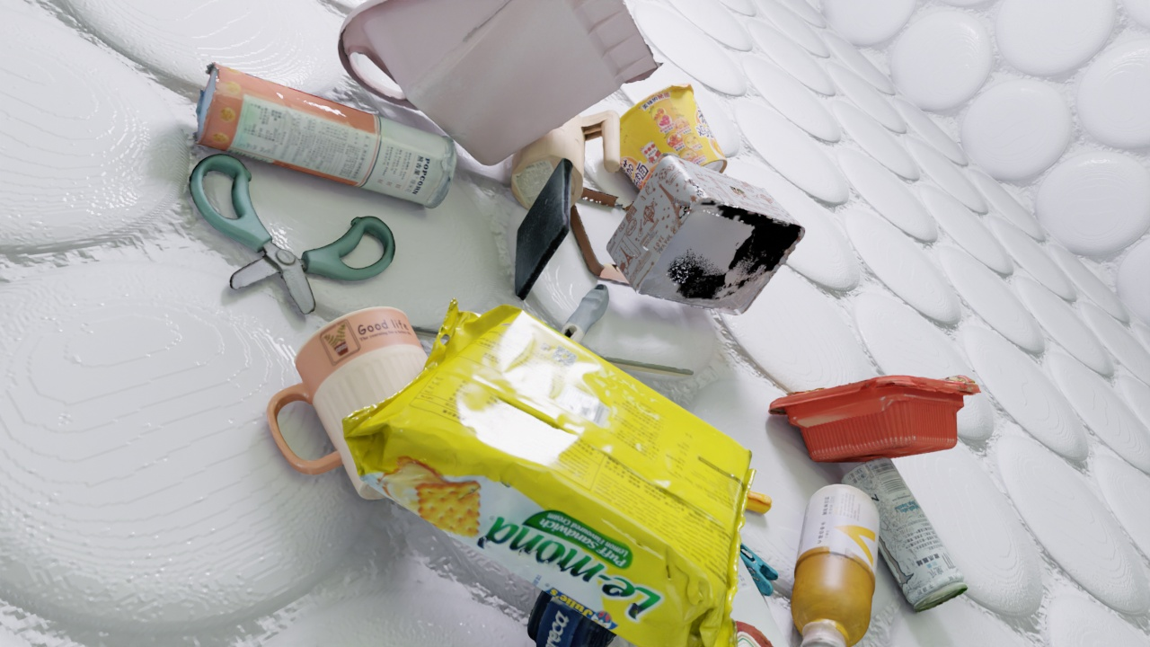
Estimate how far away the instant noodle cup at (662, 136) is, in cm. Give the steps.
Edge pixels: (677, 85), (719, 172)
Actual size across the view ≈ 12.3 cm
Size in the image = √((719 − 677)² + (172 − 85)²) = 97 px
Focal length ≈ 820 px
Depth = focal length × actual size / size in the image = 820 × 12.3 / 97 = 104.0 cm
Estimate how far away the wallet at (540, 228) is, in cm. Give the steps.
Edge pixels: (565, 159), (521, 299)
Actual size across the view ≈ 14.3 cm
Size in the image = √((565 − 521)² + (299 − 159)²) = 147 px
Depth = focal length × actual size / size in the image = 820 × 14.3 / 147 = 79.8 cm
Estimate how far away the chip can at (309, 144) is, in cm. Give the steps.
Edge pixels: (198, 101), (451, 182)
Actual size across the view ≈ 23.4 cm
Size in the image = √((451 − 198)² + (182 − 101)²) = 266 px
Depth = focal length × actual size / size in the image = 820 × 23.4 / 266 = 72.1 cm
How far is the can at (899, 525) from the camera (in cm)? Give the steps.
Edge pixels: (865, 462), (943, 602)
Actual size across the view ≈ 16.3 cm
Size in the image = √((943 − 865)² + (602 − 462)²) = 160 px
Depth = focal length × actual size / size in the image = 820 × 16.3 / 160 = 83.5 cm
